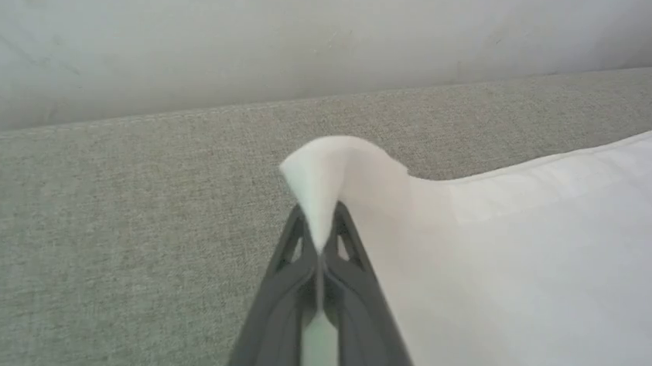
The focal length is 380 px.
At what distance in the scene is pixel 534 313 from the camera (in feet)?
0.532

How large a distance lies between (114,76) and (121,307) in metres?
0.202

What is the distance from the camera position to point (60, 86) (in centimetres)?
27.7

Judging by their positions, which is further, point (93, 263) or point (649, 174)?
point (649, 174)

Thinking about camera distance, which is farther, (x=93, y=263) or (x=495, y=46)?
(x=495, y=46)

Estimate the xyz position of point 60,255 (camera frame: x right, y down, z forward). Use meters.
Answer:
(-0.105, 0.029, 0.152)

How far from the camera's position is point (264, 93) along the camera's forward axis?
33.4 cm

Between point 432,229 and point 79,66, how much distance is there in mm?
263

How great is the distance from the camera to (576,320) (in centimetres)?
16.2

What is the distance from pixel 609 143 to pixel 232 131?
0.730 feet

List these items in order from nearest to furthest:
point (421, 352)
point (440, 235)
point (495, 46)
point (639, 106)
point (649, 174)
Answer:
1. point (421, 352)
2. point (440, 235)
3. point (649, 174)
4. point (639, 106)
5. point (495, 46)

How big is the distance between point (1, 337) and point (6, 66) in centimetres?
20.4

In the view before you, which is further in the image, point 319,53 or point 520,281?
point 319,53

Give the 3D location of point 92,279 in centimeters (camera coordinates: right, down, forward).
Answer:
(-9.0, 3.7, 14.9)

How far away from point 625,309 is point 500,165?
86mm

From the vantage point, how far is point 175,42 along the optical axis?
10.33 inches

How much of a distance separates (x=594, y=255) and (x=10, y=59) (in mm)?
365

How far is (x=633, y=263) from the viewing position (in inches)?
7.05

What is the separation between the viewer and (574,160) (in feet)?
0.683

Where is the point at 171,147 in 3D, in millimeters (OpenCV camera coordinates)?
(-76, -18, 185)

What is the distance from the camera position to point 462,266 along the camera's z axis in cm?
17.1

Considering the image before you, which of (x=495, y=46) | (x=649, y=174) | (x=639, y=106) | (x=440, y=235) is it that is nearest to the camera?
(x=440, y=235)

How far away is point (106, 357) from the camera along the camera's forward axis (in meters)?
0.137
